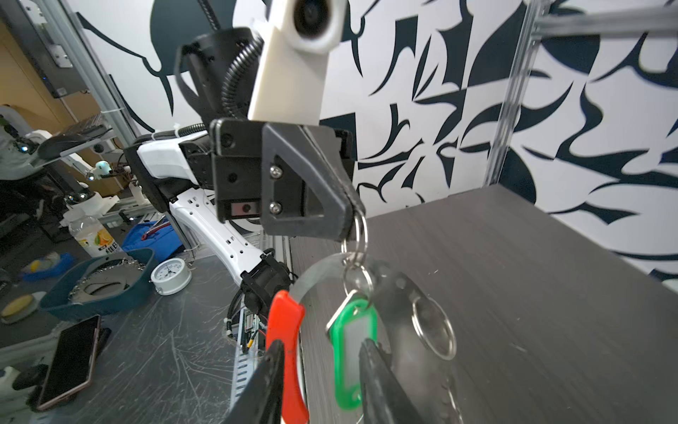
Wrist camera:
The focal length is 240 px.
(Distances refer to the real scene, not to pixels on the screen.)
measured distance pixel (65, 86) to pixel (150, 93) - 154 millimeters
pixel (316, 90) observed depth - 160 millimeters
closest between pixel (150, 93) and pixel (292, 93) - Pixel (292, 93)
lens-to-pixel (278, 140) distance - 131 millimeters
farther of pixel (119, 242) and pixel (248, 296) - Pixel (119, 242)
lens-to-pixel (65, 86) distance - 496 millimeters
